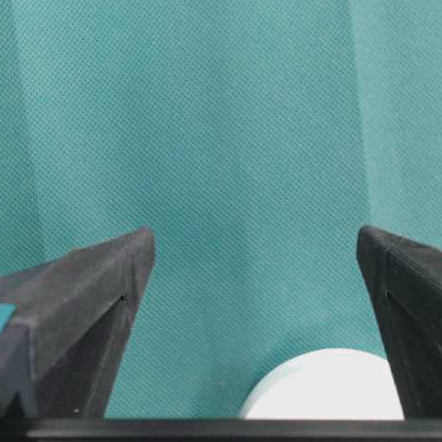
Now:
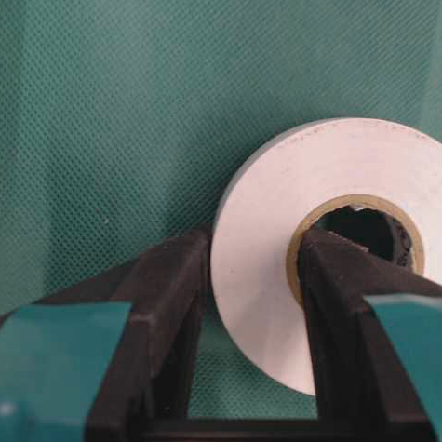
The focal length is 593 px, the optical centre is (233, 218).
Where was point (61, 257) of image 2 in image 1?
out of view
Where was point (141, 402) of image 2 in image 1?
on the gripper
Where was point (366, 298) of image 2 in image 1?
on the gripper
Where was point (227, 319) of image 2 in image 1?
out of view
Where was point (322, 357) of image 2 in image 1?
on the gripper
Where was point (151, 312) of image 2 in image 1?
on the gripper
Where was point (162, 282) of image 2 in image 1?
on the gripper
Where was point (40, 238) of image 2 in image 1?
out of view
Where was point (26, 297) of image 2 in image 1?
out of view
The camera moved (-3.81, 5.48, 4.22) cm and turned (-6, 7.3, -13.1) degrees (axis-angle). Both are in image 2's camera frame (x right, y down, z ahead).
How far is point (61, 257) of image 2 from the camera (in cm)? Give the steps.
Same point in image 1: out of view, so can't triangulate
Depth ≈ 16.7 cm
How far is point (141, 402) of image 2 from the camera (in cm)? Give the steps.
Same point in image 1: it moves with the camera, so can't triangulate
Depth ≈ 8.0 cm
